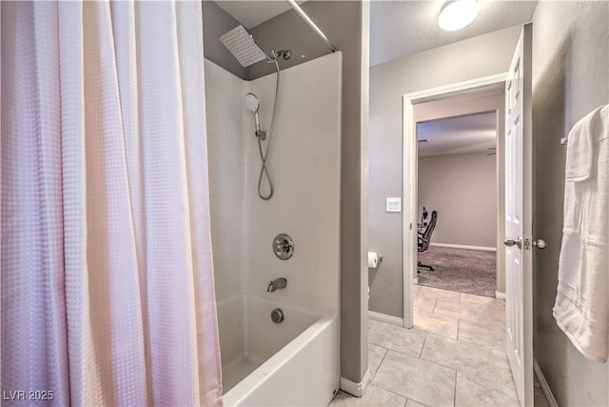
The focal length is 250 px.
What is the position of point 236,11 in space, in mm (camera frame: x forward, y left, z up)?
(1771, 483, 1358)

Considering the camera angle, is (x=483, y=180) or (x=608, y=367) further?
(x=483, y=180)

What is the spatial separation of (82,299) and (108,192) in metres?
0.21

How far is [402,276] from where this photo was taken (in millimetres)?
2258

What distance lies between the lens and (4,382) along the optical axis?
0.41 meters

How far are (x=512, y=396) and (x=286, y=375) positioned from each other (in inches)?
54.4

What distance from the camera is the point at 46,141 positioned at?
0.44 meters

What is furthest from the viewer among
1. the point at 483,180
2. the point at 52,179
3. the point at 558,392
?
the point at 483,180

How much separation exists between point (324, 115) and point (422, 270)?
3580mm

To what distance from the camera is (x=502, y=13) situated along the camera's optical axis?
5.76 ft

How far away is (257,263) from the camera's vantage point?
1817 mm

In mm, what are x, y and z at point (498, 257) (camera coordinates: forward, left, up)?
(2793, -2168, -607)

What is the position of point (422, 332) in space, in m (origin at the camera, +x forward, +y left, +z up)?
(2.15, -1.01, -1.11)

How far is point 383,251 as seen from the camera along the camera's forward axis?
92.1 inches

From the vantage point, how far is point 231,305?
67.6 inches

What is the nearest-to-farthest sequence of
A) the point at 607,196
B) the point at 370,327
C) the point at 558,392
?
1. the point at 607,196
2. the point at 558,392
3. the point at 370,327

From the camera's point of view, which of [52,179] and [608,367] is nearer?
[52,179]

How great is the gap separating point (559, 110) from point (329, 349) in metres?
1.75

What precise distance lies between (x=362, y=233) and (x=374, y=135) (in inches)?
50.6

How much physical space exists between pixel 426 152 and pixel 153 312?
6.75 m

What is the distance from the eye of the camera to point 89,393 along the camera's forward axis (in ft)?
1.51

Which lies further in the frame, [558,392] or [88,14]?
[558,392]

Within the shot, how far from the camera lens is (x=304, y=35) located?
1653 mm
